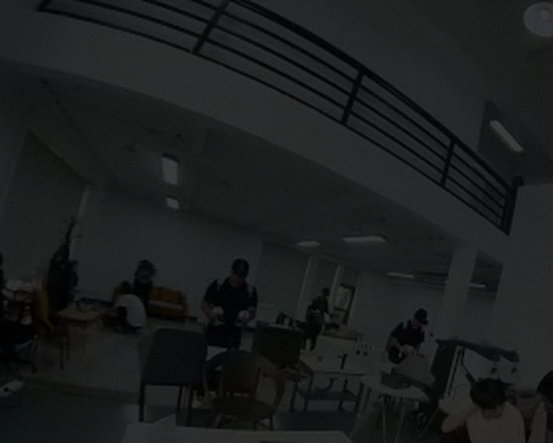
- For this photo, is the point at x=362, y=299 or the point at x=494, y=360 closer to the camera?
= point at x=494, y=360
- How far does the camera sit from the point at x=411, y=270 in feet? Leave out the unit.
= 18.2
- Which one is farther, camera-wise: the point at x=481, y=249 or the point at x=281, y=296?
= point at x=281, y=296
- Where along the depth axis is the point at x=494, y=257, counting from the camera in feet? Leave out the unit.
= 11.6
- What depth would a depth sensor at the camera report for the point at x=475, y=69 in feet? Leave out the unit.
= 12.0
